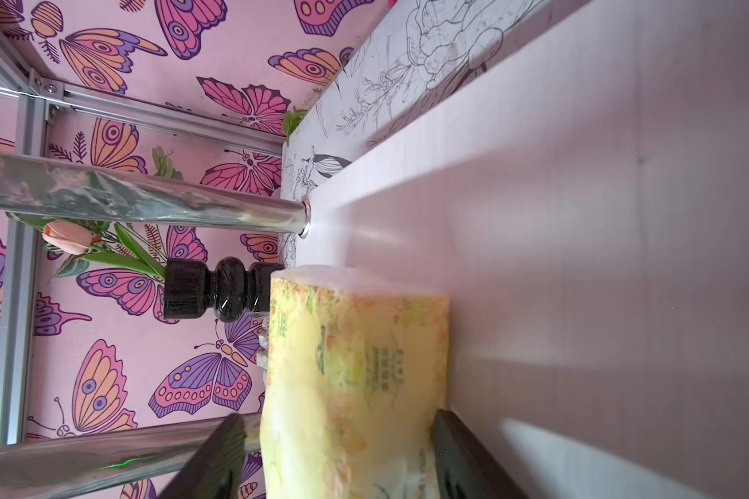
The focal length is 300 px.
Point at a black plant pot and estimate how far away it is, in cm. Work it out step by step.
Location: (232, 290)
Opposite edges: (221, 320), (224, 258)
Apparent size = sqrt((224 - 221)^2 + (320 - 258)^2) = 62 px
True size ≈ 9.7 cm
Distance = focal length * true size / apparent size = 300 * 9.7 / 62 = 46.9 cm
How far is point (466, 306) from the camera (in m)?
0.10
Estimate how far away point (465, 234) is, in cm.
10.4
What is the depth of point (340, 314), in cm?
9.1
